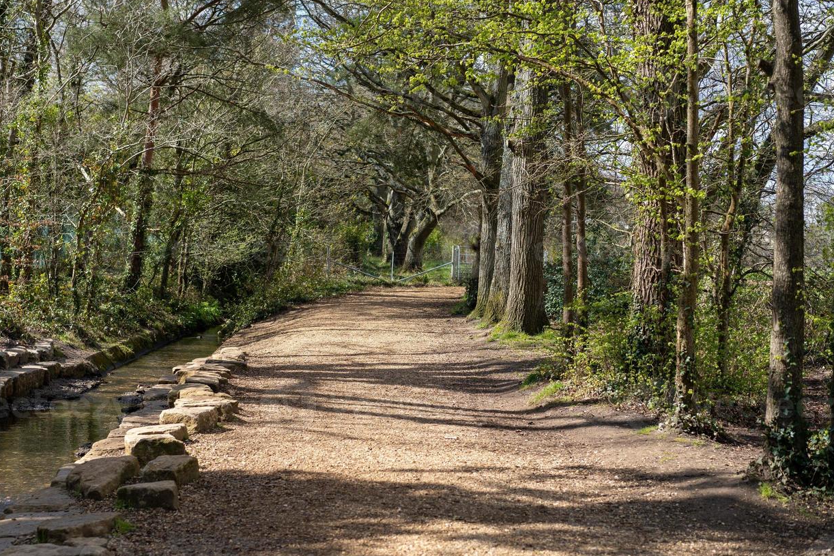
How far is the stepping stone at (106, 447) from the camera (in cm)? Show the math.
Opposite edges: (82, 458), (123, 451)
True size ~ 33.6 cm
Size in the image = sqrt((123 - 82)**2 + (458 - 451)**2) = 42 px
Focal length ~ 790 px
Distance = focal length * true size / size in the image = 790 * 33.6 / 42 = 632.0 cm
